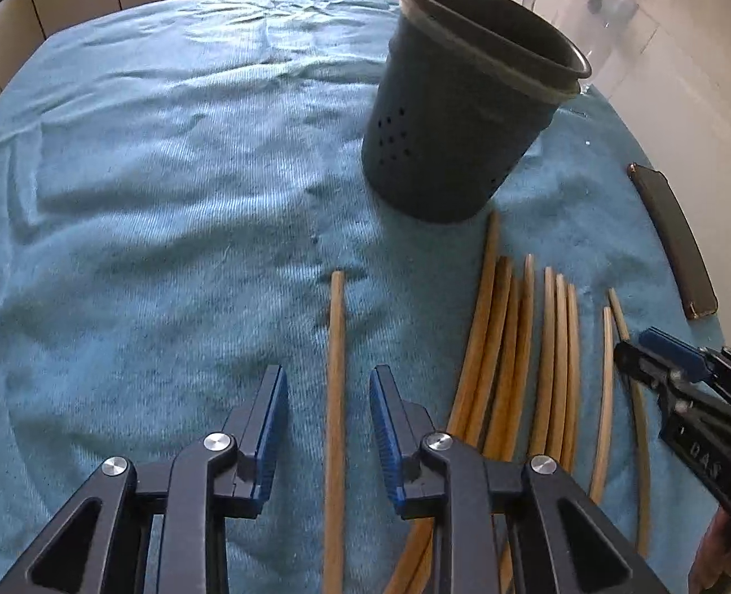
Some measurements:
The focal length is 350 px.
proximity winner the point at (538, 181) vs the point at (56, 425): the point at (56, 425)
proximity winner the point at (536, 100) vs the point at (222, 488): the point at (222, 488)
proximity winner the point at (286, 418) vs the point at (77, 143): the point at (286, 418)
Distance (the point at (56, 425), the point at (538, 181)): 30cm
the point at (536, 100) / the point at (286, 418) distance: 14cm
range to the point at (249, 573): 9cm
